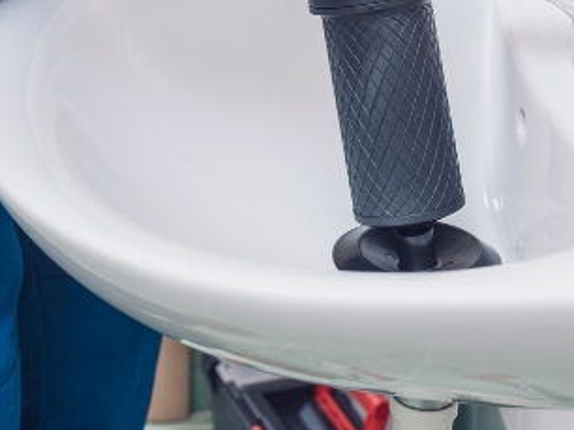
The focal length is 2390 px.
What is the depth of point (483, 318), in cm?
118.0
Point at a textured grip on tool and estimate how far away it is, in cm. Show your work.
Pixel: (394, 117)
Edges: (376, 14), (413, 224)
Size in pixels = sqrt((413 - 376)^2 + (224 - 14)^2) = 213 px
Real size: about 12.6 cm
Depth = focal length * real size / size in pixels = 2390 * 12.6 / 213 = 141.4 cm
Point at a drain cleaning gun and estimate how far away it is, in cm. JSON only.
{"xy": [359, 51], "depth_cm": 141.5}
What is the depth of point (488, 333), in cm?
118.7
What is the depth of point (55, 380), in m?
1.787
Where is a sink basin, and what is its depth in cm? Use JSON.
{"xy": [552, 183], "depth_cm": 144.4}
